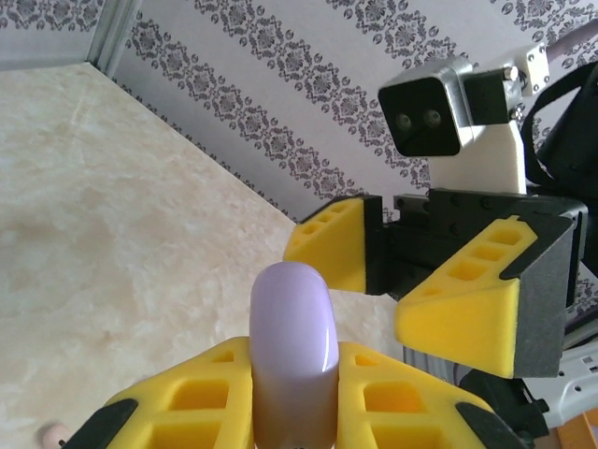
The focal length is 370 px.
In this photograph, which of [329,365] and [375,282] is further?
[375,282]

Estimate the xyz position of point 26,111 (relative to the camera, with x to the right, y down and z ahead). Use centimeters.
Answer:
(-33.6, -14.6, 45.9)

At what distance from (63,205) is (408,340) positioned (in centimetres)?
40.1

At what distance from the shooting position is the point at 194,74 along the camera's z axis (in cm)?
66.3

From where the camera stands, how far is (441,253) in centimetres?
19.9

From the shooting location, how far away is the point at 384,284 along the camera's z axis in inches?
9.12

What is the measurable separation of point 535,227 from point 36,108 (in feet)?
1.851

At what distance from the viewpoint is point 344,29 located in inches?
22.60

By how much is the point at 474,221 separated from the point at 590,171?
0.075 meters

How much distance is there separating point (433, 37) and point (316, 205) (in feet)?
1.111

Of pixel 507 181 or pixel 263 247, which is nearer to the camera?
pixel 507 181

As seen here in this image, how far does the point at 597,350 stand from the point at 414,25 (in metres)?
0.483

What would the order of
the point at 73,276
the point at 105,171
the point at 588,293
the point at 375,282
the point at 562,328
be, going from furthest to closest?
the point at 588,293
the point at 105,171
the point at 73,276
the point at 375,282
the point at 562,328

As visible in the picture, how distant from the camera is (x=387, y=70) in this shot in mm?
584

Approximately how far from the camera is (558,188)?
0.704 feet

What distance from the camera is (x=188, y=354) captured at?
0.363 metres

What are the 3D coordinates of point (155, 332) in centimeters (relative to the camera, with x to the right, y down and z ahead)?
(-13.4, 10.3, 35.9)

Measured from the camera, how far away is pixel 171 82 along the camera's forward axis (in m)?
0.679

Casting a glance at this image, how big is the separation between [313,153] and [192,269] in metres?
0.336

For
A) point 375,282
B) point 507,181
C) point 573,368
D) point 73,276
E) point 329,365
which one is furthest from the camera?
point 573,368

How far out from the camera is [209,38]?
2.063ft

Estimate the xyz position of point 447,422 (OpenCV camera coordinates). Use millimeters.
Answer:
(25, 31, 58)

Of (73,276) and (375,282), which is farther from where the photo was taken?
(73,276)
